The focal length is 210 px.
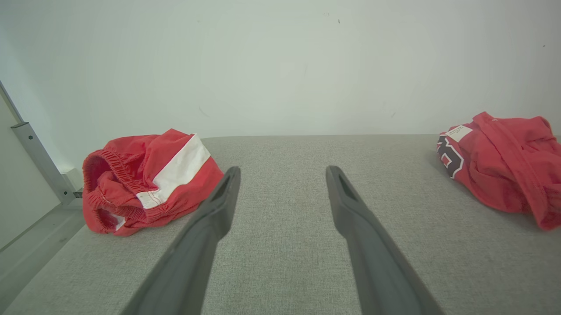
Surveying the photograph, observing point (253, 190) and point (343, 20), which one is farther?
point (343, 20)

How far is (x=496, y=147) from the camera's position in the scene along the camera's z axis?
257 millimetres

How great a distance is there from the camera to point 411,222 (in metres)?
0.26

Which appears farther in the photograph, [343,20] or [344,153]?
[343,20]

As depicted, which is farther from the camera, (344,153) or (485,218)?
(344,153)

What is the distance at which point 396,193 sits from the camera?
0.30 m

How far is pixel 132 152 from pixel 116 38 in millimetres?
528

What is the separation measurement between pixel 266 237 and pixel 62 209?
915mm

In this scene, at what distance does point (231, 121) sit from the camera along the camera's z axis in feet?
2.26

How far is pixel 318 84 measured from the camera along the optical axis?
62.0 centimetres

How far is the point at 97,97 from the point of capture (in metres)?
0.67

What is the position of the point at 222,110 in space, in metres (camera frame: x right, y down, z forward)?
(-0.184, -0.181, 0.671)

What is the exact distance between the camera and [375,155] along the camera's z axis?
0.39m

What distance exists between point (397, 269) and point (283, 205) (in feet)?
0.78

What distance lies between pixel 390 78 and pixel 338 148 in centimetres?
34.2

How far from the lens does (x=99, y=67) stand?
0.62 metres

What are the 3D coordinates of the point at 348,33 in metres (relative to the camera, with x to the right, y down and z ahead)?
(0.178, -0.355, 0.556)

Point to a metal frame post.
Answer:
[40, 162]
